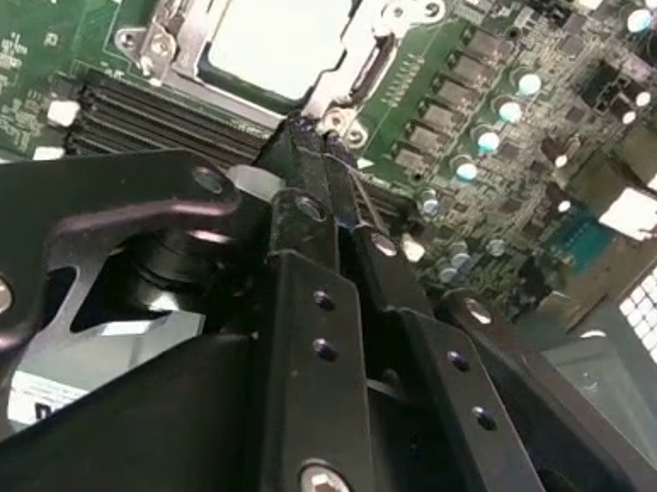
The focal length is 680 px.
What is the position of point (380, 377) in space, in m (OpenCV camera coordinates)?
(0.007, 0.019, 0.101)

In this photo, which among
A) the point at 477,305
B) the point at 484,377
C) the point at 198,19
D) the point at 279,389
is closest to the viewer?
the point at 279,389

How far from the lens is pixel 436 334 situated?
0.100 meters

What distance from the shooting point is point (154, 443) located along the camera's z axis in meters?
0.067

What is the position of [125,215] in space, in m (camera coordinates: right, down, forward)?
(-0.028, -0.004, 0.091)

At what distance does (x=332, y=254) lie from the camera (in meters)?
0.111

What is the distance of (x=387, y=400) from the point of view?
0.093 meters

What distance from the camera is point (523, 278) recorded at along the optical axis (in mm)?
311

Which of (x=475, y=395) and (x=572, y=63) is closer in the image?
(x=475, y=395)

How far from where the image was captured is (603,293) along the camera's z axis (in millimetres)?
286

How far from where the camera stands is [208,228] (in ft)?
0.348

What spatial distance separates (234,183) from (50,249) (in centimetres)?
4.9

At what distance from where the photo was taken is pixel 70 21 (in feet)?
0.748

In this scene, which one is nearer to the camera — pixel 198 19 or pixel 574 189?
pixel 198 19

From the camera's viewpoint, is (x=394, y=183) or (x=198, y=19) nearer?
(x=198, y=19)

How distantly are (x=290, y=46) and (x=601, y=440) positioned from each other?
17.1cm

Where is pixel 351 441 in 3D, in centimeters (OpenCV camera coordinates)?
(0.2, 2.0, 7.2)

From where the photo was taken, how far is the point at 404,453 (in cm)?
8.4

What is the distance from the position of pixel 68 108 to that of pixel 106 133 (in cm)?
2.2

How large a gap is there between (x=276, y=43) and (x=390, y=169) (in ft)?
0.241

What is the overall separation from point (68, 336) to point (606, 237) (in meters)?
0.248

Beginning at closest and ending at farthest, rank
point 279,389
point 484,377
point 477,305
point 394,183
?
1. point 279,389
2. point 484,377
3. point 477,305
4. point 394,183

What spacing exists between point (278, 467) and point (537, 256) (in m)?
0.262
